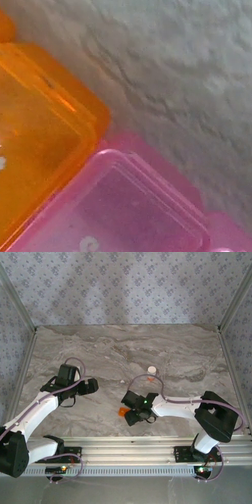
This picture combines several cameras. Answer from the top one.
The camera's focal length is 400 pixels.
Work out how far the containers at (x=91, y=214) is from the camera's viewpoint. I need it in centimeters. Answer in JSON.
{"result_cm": 7.3}
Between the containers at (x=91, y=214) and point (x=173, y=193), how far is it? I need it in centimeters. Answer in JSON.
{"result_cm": 1.5}
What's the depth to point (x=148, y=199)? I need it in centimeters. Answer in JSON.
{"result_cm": 7.2}
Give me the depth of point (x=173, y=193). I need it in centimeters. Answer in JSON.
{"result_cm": 7.2}
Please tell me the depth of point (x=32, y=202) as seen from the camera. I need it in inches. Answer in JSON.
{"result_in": 2.9}
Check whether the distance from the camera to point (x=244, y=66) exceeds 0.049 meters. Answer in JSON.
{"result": true}
